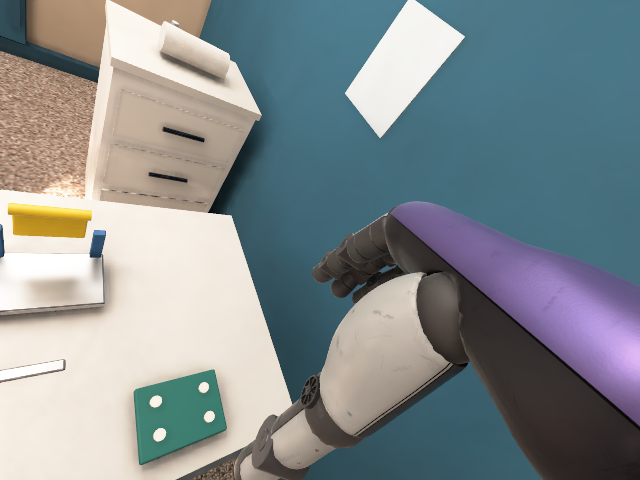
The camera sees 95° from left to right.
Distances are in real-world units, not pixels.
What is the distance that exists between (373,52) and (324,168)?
1.338ft

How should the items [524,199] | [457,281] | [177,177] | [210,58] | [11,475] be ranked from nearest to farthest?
[457,281]
[11,475]
[524,199]
[210,58]
[177,177]

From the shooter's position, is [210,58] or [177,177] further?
[177,177]

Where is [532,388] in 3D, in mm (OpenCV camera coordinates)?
(57, 40, 78)

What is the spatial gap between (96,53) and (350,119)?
7.112ft

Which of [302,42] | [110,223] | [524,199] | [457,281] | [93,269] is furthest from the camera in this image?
[302,42]

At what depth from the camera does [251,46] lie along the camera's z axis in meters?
1.589

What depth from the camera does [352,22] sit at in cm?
103.7

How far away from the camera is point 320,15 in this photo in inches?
46.06

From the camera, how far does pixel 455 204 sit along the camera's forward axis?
0.739 meters

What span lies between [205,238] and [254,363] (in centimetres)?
31.3

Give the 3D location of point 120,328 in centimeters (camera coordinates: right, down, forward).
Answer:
(-32.9, 14.6, 48.0)

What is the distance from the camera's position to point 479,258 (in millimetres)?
114

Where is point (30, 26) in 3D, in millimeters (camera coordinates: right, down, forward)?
(-1815, -1338, 1823)

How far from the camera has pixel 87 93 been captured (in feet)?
6.586

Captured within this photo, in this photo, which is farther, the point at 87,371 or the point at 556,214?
the point at 556,214

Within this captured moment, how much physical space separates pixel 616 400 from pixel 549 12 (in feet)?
2.836

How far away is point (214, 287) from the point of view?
2.061 feet

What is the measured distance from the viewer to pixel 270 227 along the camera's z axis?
1.361m

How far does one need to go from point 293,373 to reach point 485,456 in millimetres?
713

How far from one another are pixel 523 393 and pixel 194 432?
1.614 feet

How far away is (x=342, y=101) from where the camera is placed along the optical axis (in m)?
1.054

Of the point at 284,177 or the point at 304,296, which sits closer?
the point at 304,296
